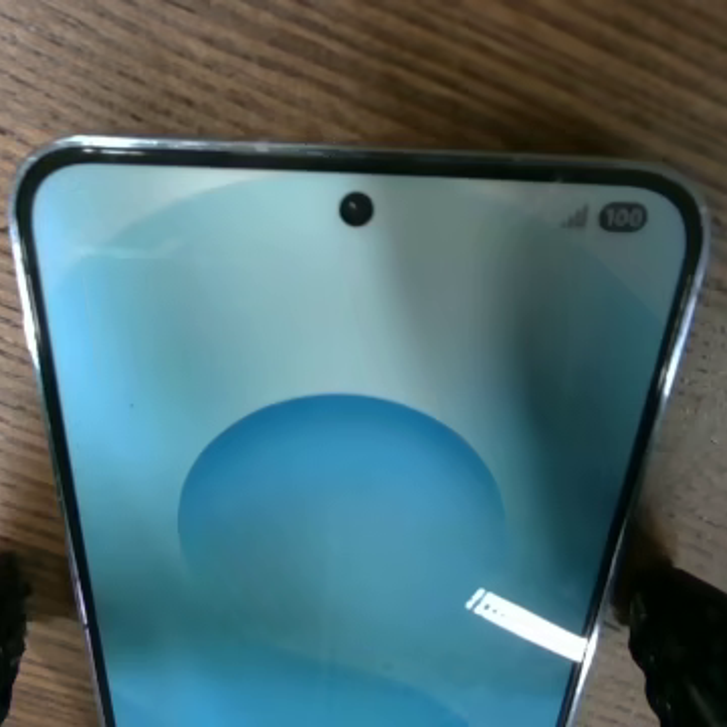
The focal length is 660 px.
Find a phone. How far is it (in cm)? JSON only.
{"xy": [350, 384], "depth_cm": 7.9}
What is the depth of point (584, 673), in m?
0.100
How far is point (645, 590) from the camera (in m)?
0.096
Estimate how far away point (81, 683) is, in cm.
10.8
